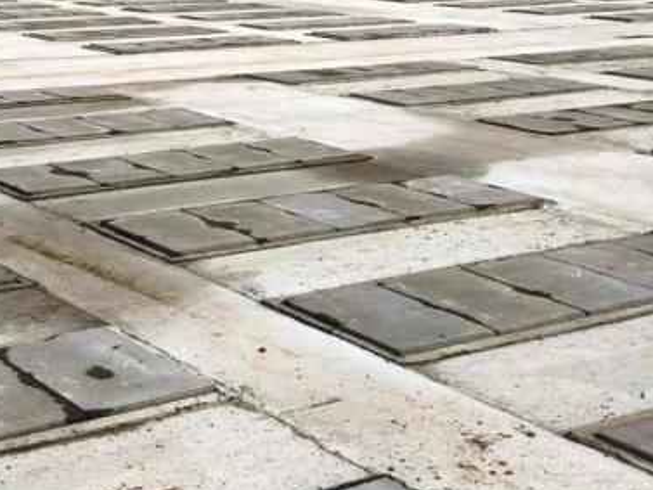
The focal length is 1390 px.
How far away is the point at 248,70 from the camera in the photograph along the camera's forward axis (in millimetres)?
14291

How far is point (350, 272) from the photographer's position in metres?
6.70

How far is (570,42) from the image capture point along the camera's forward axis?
1732 cm

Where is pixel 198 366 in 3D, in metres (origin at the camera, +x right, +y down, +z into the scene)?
(-0.50, 0.47, 5.42)

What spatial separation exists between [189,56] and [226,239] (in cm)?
860

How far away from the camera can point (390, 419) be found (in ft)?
16.0

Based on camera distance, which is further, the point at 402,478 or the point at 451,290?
the point at 451,290

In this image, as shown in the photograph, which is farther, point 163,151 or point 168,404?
point 163,151

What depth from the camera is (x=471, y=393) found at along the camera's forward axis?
514cm

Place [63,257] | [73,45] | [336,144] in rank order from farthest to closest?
1. [73,45]
2. [336,144]
3. [63,257]

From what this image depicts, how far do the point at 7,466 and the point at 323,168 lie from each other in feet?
16.2

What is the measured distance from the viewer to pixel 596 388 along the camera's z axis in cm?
519

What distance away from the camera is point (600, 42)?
56.9 feet

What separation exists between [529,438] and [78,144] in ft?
19.7

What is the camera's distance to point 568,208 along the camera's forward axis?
8.05m

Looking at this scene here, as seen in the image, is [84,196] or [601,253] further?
[84,196]

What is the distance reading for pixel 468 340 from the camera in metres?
5.69

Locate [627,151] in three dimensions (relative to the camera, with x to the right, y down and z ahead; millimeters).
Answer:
(2139, -665, 9828)

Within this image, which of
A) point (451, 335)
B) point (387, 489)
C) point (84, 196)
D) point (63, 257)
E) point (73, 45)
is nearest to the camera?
point (387, 489)

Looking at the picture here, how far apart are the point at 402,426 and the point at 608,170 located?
475 centimetres

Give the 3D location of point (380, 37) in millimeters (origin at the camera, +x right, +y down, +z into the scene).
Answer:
(693, -2677, 17738)

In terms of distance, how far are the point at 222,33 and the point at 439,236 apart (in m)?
11.2

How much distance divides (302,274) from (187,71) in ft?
25.7
